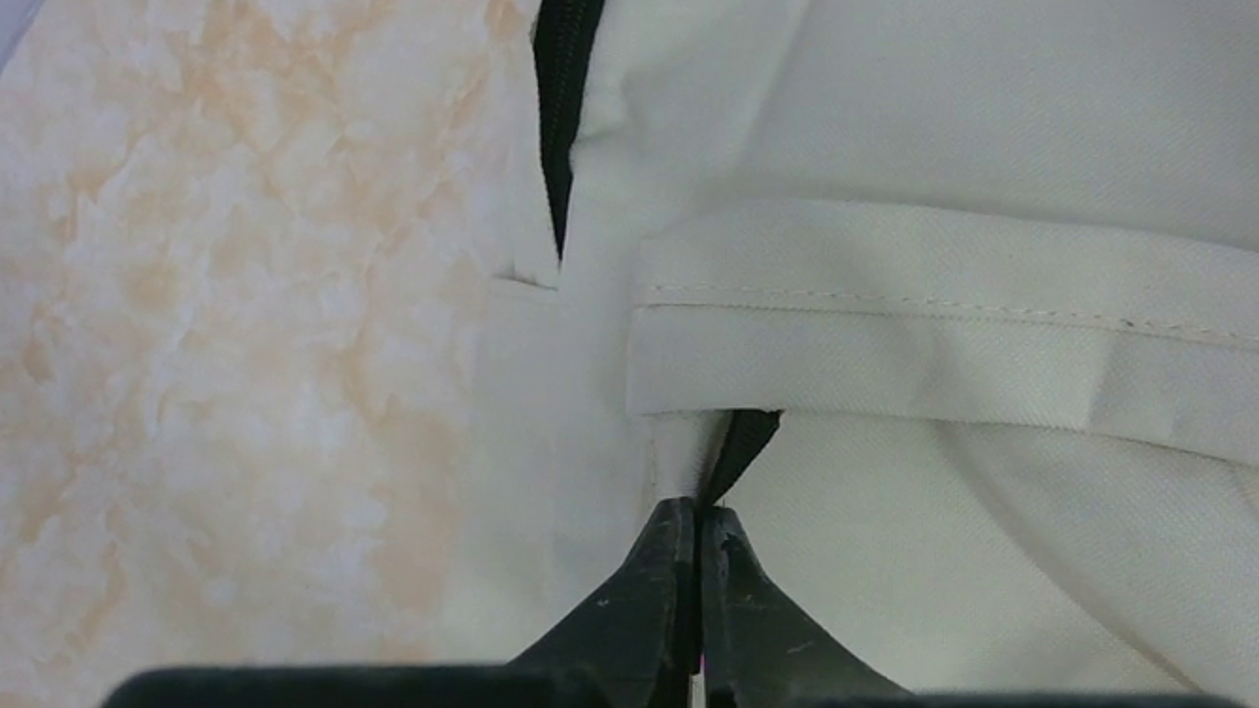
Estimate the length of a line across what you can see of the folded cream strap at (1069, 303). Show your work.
Physical size: about 3.9 cm
Opposite edges: (1055, 429), (1078, 227)
Size in the image = sqrt((1078 - 1055)^2 + (429 - 227)^2) = 203 px
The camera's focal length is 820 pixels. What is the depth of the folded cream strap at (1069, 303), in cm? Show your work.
Depth = focal length * physical size / size in the image = 820 * 3.9 / 203 = 15.8 cm
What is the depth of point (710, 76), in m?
0.181
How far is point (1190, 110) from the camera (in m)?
0.156
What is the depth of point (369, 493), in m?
0.325
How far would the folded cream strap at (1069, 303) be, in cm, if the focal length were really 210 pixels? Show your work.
Depth = focal length * physical size / size in the image = 210 * 3.9 / 203 = 4.0 cm
